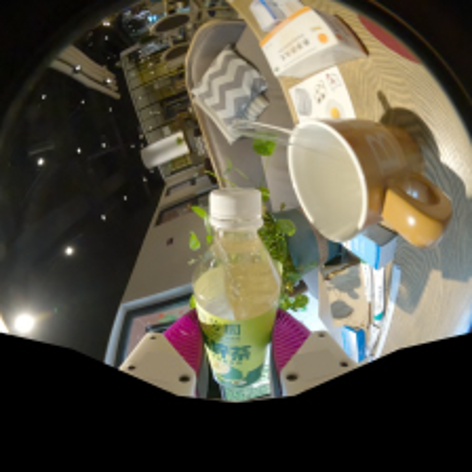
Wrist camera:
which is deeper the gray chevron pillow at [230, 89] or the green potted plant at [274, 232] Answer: gray chevron pillow
